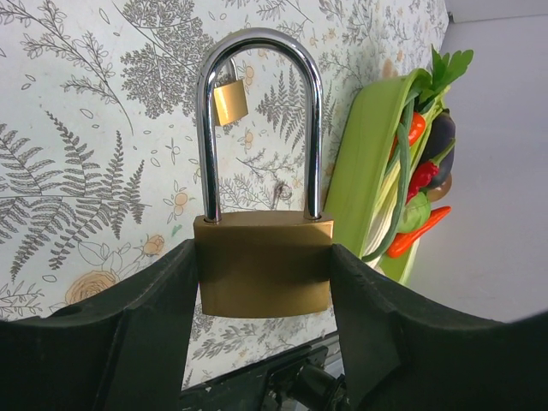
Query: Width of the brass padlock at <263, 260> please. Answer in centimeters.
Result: Somewhere near 4.8 cm.
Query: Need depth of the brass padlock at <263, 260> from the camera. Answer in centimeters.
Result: Estimated at 13.8 cm.
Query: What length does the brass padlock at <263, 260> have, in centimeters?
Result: My estimate is 11.5 cm.
